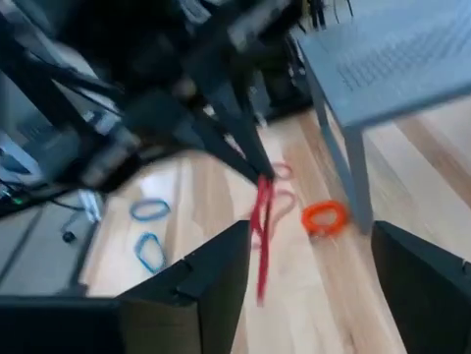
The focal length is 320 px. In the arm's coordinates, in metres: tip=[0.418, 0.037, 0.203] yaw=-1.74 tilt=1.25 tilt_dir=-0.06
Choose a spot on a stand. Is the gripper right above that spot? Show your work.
Stand: at (357, 172)
Going straight down, the gripper lands: below the image
Error right in the image ≈ 0.026 m
Error up in the image ≈ 0.155 m
Image right, in the arm's axes = (cos(yaw), sin(yaw)) = (cos(-1.74), sin(-1.74)) = (-0.168, -0.986)
Image up, in the arm's axes = (-sin(yaw), cos(yaw)) = (0.986, -0.168)
Move = error right · image right + error up · image up = 0.026 · (-0.168, -0.986) + 0.155 · (0.986, -0.168) = (0.148, -0.052) m
Goal = tip + move = (0.418, 0.037) + (0.148, -0.052) = (0.566, -0.015) m
Length of the move = √(0.148² + (-0.052)²) = 0.157 m
Lined up (within 0.02 m)? 0.157 ≥ 0.02, so no
